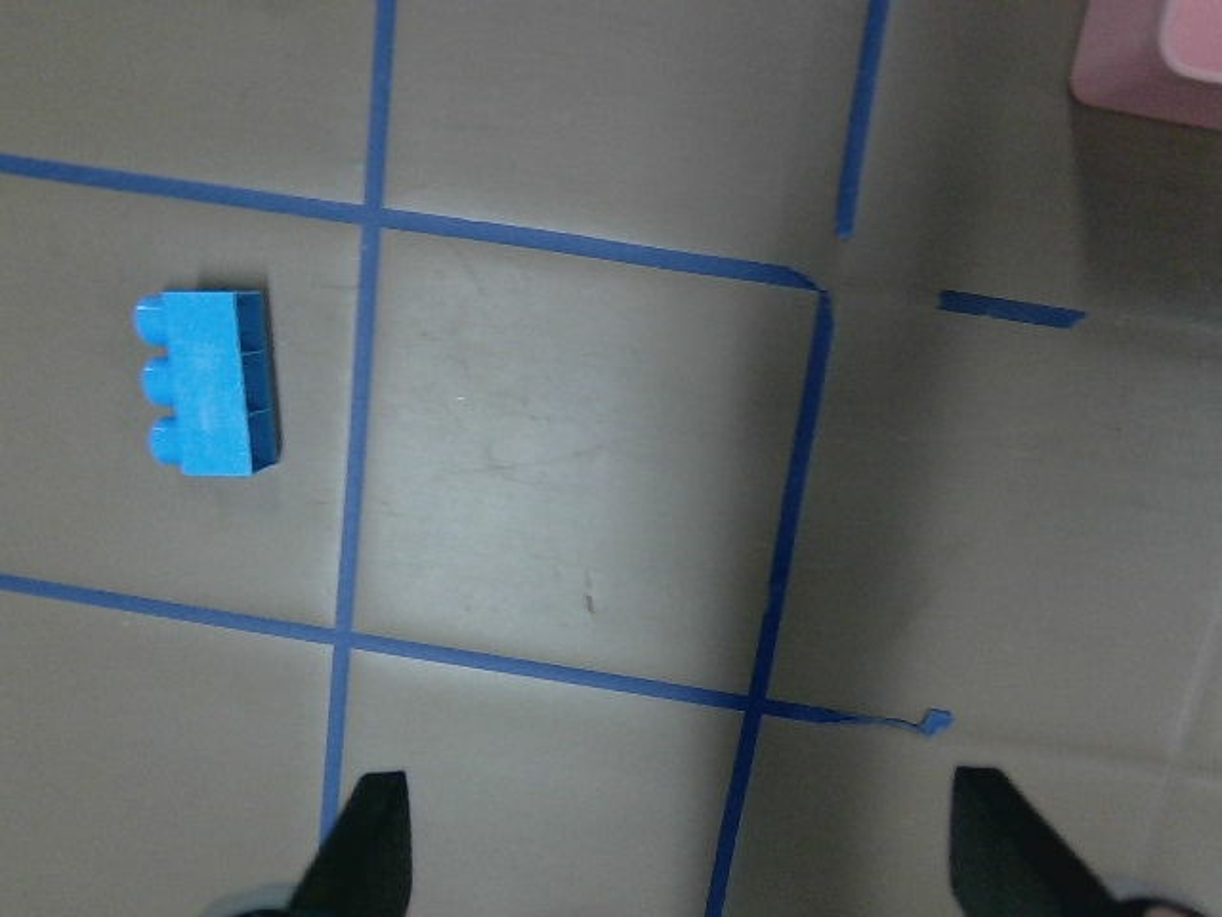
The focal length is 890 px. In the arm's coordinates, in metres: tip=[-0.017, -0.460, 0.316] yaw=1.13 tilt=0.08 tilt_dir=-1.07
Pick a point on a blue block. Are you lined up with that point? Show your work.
Blue block: at (214, 371)
Going straight down, the gripper lands at: (670, 461)
Gap right in the image ≈ -0.234 m
Gap up in the image ≈ 0.055 m
Image right, in the arm's axes = (cos(yaw), sin(yaw)) = (cos(1.13), sin(1.13)) = (0.427, 0.904)
Image up, in the arm's axes = (-sin(yaw), cos(yaw)) = (-0.904, 0.427)
Move = gap right * image right + gap up * image up = -0.234 * (0.427, 0.904) + 0.055 * (-0.904, 0.427) = (-0.150, -0.188) m
Target = tip + move = (-0.017, -0.460) + (-0.150, -0.188) = (-0.167, -0.648) m
Length of the move = sqrt((-0.150)^2 + (-0.188)^2) = 0.241 m
Lined up (within 0.02 m)? 0.241 >= 0.02, so no
